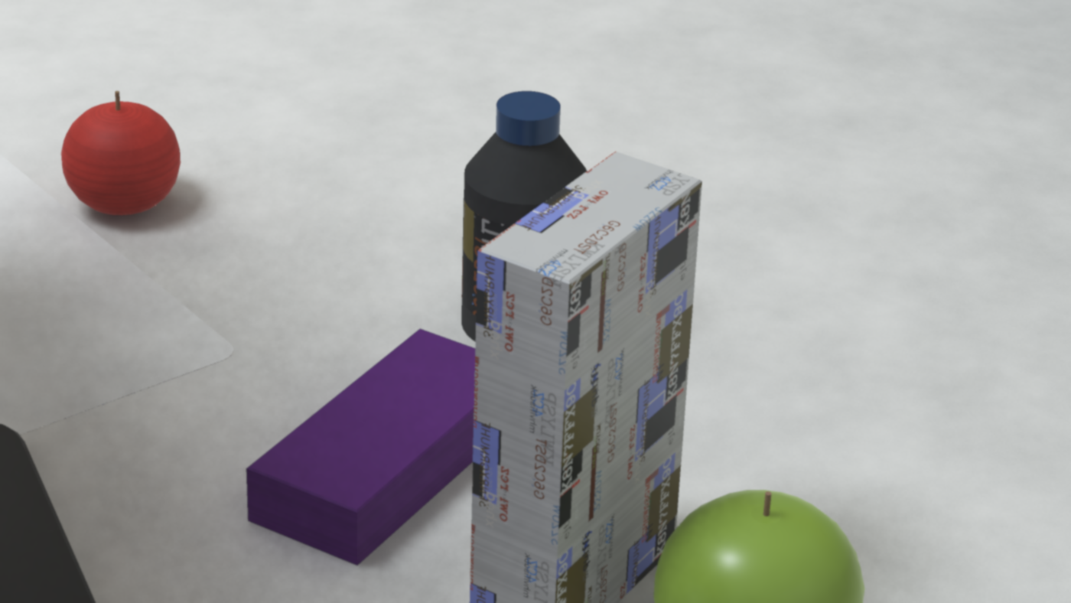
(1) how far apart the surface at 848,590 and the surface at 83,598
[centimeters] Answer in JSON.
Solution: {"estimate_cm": 30.9}
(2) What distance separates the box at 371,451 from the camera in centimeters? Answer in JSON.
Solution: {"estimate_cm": 111.5}
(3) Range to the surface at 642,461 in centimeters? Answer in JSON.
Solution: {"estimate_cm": 105.4}
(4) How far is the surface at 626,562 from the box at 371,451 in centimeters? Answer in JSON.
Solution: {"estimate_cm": 12.4}
